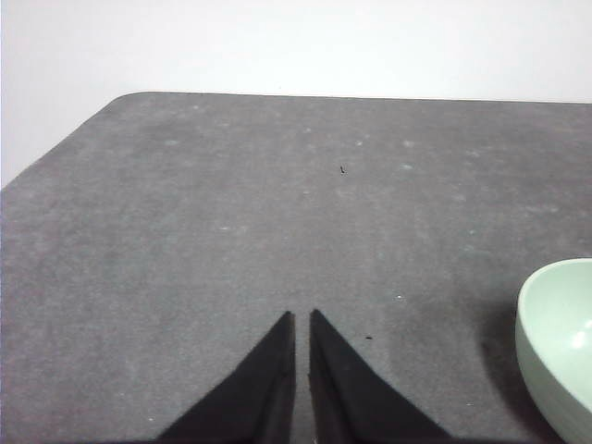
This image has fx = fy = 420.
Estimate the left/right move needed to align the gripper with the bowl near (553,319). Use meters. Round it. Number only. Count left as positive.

-0.15

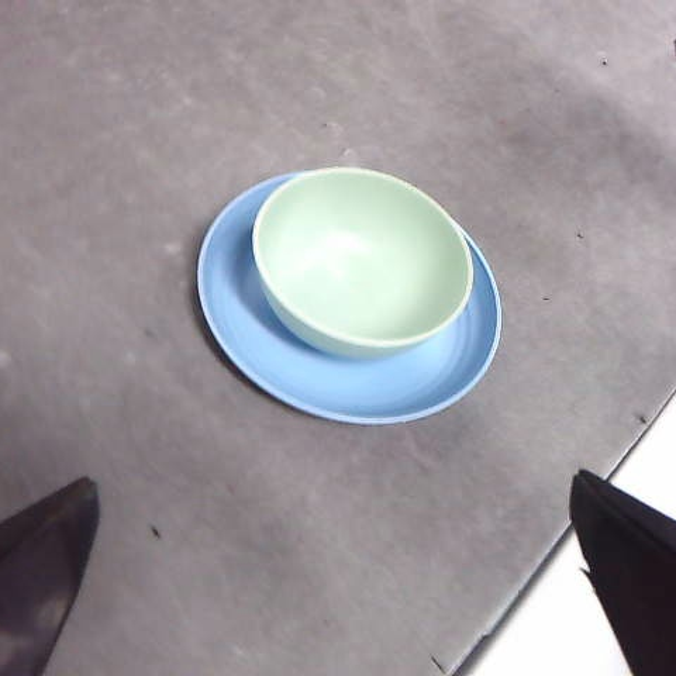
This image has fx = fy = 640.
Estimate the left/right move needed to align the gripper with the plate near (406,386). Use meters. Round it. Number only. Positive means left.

-0.04

